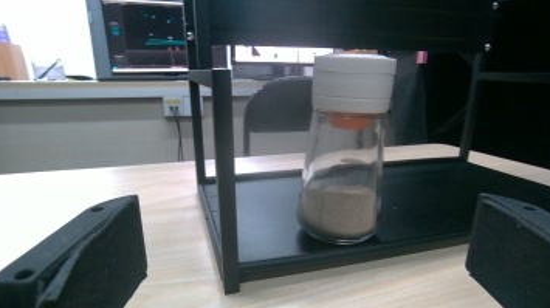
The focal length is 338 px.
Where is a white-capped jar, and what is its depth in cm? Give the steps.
Location: (344, 144)
Edge pixels: (335, 243), (356, 54)
Size in pixels = √((356 - 335)² + (243 - 54)²) = 190 px
Physical size ≈ 16.8 cm
Distance = focal length · physical size / size in pixels = 338 · 16.8 / 190 = 29.9 cm
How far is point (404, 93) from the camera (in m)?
1.56
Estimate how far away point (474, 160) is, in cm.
64.5
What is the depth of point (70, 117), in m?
1.44
